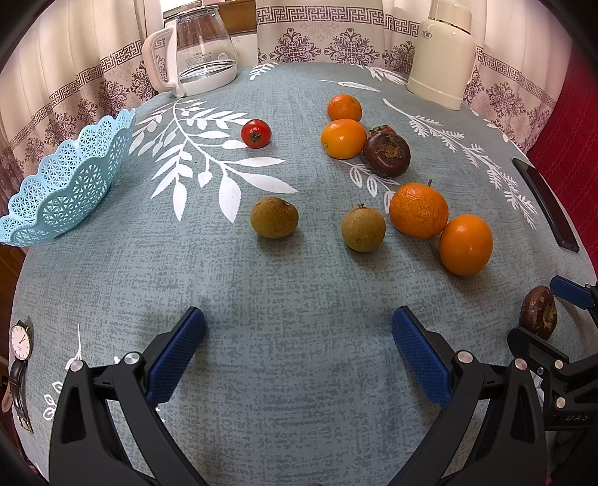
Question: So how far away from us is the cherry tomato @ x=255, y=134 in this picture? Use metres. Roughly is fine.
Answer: 0.19 m

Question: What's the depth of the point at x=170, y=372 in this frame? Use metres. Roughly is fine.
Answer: 0.07 m

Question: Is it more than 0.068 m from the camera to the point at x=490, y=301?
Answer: Yes

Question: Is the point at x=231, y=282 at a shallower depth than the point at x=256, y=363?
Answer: No

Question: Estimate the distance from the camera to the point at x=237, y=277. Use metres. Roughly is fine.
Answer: 0.12 m

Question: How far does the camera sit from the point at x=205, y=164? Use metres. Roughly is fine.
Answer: 0.19 m

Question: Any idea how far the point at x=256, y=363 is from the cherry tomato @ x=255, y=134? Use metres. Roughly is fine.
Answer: 0.18 m

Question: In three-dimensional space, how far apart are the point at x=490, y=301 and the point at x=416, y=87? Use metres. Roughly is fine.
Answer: 0.43 m

